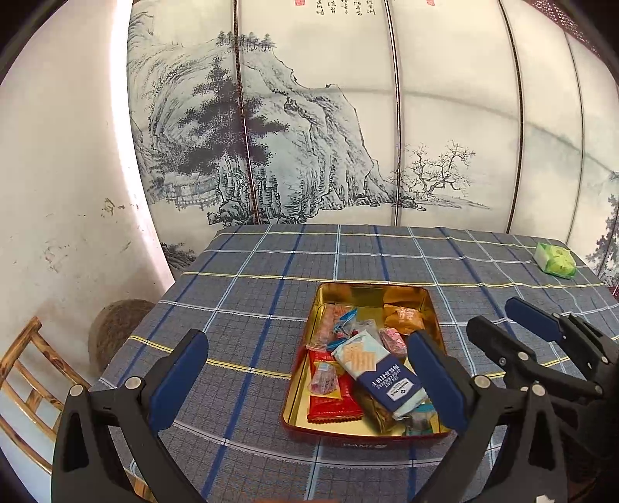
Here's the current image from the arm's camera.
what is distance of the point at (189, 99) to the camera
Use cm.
Approximately 60.3 centimeters.
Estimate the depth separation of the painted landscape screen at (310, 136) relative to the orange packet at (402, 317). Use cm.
It's 36.1 centimeters farther away.
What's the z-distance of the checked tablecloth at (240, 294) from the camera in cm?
Around 44.6 centimeters.
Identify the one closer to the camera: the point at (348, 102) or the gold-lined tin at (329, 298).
Looks like the gold-lined tin at (329, 298).
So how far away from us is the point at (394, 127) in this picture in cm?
I'd estimate 64.0 centimeters.
